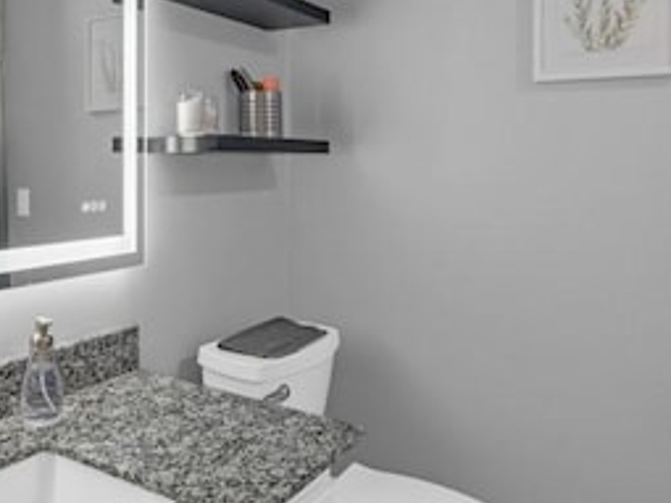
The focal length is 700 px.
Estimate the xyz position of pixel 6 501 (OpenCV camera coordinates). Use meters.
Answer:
(-0.52, 0.40, 1.07)

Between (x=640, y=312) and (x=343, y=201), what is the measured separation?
80 cm

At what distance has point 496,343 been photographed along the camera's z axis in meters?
2.17

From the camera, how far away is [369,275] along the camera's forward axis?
2281mm

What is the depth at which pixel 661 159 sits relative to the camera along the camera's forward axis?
6.49 ft

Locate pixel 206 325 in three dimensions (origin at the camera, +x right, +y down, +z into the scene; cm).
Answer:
(-36, 20, 193)

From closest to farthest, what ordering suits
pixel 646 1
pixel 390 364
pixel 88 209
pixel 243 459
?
pixel 243 459 → pixel 88 209 → pixel 646 1 → pixel 390 364

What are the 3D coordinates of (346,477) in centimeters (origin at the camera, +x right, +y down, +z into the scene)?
(0, 57, 197)

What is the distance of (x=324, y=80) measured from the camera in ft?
7.42

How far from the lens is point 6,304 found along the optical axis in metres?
1.26

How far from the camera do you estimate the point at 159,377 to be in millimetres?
1557

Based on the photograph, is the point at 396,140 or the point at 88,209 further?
the point at 396,140

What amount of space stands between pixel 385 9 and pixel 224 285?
3.16 ft

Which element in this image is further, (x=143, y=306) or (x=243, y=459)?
(x=143, y=306)

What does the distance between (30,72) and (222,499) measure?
871 mm

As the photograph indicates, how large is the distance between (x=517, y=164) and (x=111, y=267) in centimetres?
116

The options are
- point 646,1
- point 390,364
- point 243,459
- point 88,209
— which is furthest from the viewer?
point 390,364

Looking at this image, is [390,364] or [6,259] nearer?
[6,259]

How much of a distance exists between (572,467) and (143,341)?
1177 millimetres

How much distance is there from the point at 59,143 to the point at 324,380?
1.03 metres

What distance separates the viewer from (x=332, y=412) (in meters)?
2.38

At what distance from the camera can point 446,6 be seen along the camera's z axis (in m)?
2.10

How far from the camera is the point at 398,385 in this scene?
229cm
